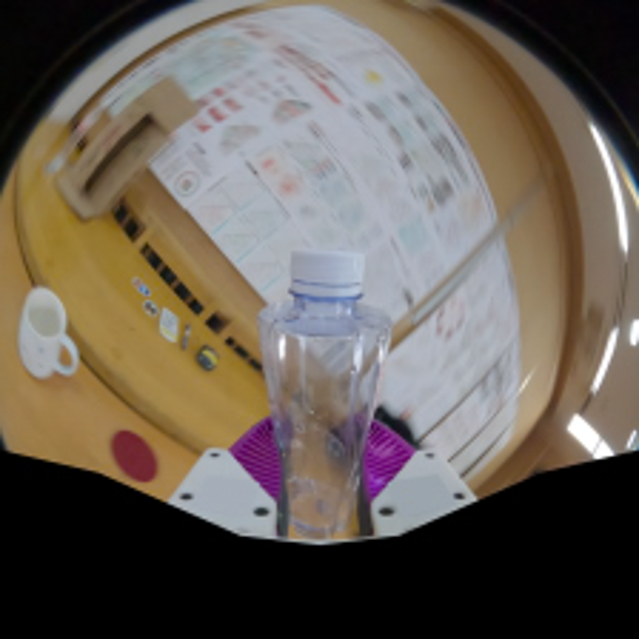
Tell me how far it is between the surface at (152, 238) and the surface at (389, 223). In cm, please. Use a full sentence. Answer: The distance from the surface at (152, 238) to the surface at (389, 223) is 81.8 cm.
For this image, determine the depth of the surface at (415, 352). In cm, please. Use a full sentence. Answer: The surface at (415, 352) sits 110.6 cm from the camera.
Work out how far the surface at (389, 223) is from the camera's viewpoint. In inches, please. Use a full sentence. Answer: In this image, the depth of the surface at (389, 223) is roughly 33.3 in.
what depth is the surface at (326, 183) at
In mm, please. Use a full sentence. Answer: From where the picture was taken, the surface at (326, 183) is about 738 mm away.
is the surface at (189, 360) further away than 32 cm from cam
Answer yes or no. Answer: Yes
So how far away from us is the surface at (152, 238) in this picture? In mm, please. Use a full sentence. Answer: The estimated depth of the surface at (152, 238) from the camera is 625 mm.
